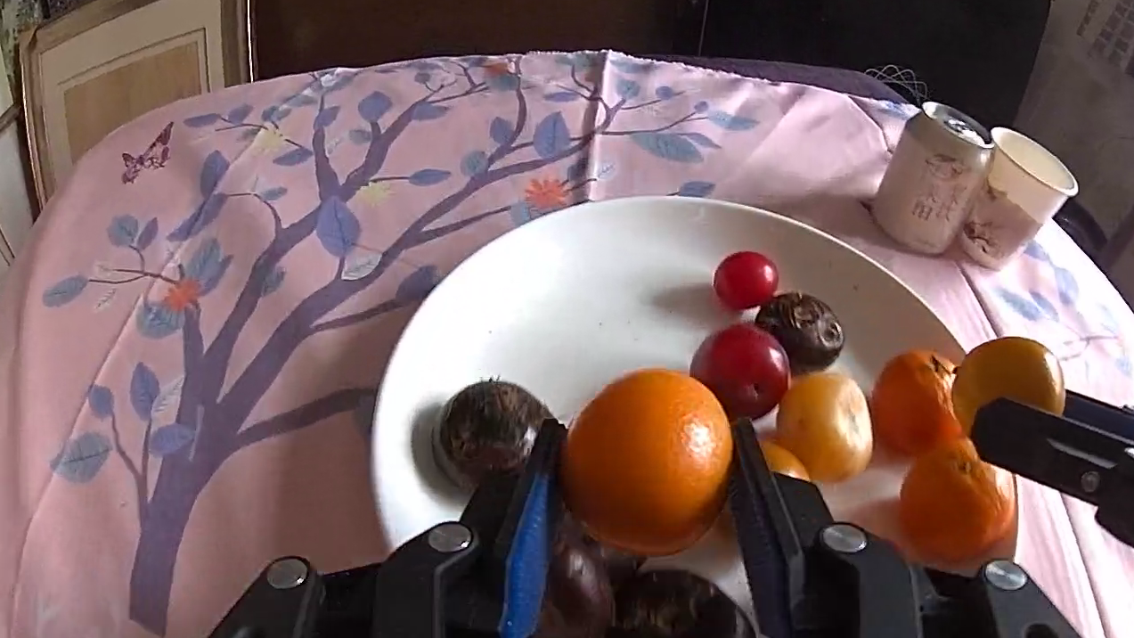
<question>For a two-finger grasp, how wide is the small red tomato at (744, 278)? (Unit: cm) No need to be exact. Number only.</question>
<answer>3</answer>
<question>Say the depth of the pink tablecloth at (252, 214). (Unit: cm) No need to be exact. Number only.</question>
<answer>27</answer>
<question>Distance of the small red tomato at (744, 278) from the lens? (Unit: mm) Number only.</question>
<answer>253</answer>
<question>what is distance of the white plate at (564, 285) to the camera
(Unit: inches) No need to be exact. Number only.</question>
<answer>10</answer>
